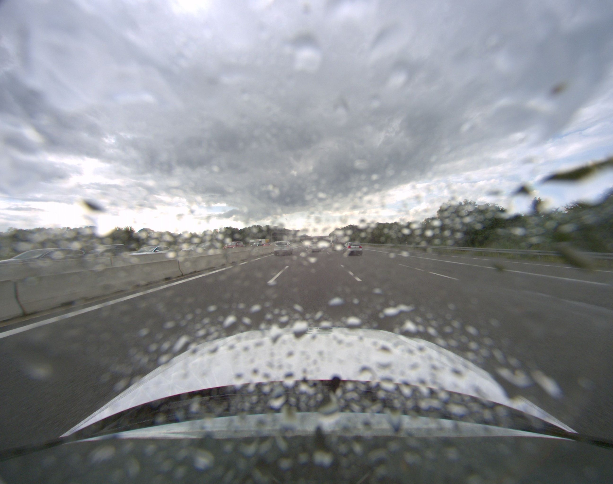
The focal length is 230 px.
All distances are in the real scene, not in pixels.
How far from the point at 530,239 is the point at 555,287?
3137 cm

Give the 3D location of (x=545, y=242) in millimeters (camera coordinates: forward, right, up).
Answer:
(27184, 27859, -244)

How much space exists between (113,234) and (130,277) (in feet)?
256

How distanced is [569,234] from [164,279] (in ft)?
116

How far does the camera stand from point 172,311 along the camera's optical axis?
202 inches

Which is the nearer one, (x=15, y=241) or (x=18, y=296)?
(x=18, y=296)

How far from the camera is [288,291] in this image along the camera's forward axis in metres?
7.11

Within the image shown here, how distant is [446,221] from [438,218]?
1.40 meters

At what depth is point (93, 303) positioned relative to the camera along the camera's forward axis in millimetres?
5712

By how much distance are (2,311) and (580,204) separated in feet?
121

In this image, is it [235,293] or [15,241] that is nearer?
[235,293]

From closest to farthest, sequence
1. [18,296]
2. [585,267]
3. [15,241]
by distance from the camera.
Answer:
[18,296]
[585,267]
[15,241]

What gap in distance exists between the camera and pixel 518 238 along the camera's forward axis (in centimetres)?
3274

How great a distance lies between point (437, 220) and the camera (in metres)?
42.9

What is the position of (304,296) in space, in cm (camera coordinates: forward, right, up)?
(648, -19, -155)

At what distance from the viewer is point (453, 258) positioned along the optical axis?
18.1 metres

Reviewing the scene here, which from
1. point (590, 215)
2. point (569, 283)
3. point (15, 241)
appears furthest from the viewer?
point (15, 241)

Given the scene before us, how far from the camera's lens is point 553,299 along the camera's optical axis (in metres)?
5.77

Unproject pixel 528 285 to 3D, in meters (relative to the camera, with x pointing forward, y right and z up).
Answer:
(7.41, 7.03, -1.42)

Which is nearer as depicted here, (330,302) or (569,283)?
(330,302)

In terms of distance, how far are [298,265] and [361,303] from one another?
9.46 meters

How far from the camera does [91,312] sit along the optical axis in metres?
5.45

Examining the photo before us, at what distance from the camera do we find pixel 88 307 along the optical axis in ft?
18.3
